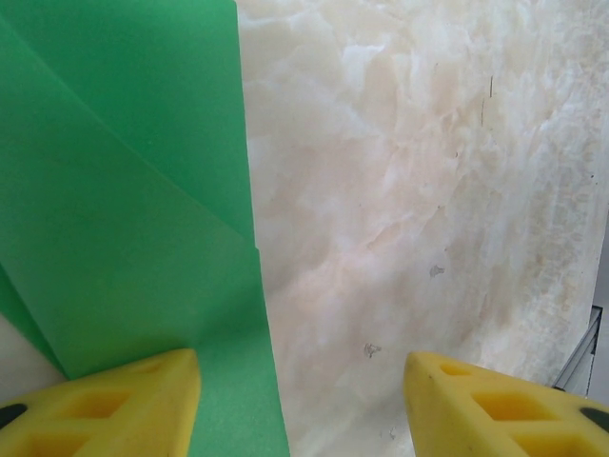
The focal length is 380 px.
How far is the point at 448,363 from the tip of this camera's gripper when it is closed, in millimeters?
35

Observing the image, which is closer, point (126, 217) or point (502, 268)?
point (126, 217)

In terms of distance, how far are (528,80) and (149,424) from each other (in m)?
0.25

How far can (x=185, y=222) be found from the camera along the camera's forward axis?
0.282 ft

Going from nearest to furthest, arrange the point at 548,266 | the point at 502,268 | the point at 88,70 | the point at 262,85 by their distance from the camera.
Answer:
the point at 88,70
the point at 262,85
the point at 502,268
the point at 548,266

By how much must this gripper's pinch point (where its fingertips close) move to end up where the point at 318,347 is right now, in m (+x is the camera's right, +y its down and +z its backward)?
(0.006, 0.005, -0.034)

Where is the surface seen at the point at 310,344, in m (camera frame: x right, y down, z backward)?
(0.004, 0.037, -0.125)

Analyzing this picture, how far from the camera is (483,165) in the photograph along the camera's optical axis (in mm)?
194

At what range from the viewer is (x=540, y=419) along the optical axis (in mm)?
64

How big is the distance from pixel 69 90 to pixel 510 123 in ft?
0.71

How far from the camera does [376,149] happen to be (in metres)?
0.13

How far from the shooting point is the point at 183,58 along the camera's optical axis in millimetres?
80

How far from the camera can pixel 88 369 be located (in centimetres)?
7.8

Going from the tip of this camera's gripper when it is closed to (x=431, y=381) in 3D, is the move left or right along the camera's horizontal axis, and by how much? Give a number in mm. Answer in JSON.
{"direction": "right", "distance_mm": 26}

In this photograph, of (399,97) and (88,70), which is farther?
(399,97)

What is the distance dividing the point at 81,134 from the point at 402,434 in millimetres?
187

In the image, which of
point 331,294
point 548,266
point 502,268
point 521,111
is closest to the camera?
point 331,294

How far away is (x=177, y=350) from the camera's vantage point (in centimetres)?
8.8

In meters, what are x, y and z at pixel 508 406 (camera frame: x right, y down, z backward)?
(0.041, 0.034, -0.071)

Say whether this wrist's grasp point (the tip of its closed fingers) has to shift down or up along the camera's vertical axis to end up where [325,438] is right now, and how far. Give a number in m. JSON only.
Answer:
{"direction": "down", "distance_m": 0.043}

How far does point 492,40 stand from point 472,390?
0.567 feet

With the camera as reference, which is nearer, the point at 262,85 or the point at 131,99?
the point at 131,99

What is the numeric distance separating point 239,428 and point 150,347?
43mm

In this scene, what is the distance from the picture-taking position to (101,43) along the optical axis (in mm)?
69

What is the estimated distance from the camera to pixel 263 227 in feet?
0.34

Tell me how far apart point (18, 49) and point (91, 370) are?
62mm

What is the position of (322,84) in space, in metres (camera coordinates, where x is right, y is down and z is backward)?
(0.007, -0.043, -0.109)
